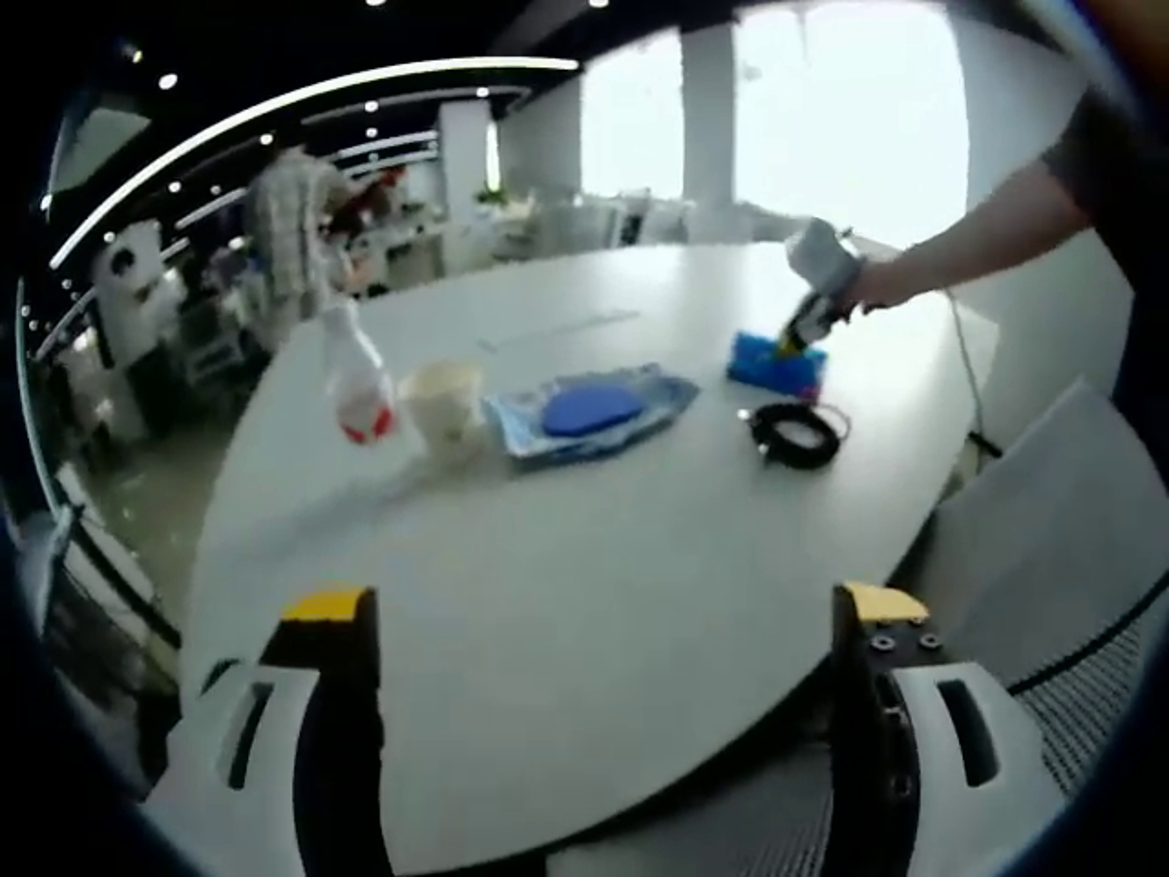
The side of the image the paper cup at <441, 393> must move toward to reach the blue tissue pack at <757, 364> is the right.
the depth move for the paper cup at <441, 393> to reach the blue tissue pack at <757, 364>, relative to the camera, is farther
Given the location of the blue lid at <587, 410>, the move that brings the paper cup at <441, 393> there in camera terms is 4.7 in right, 0.4 in down and 3.9 in forward.
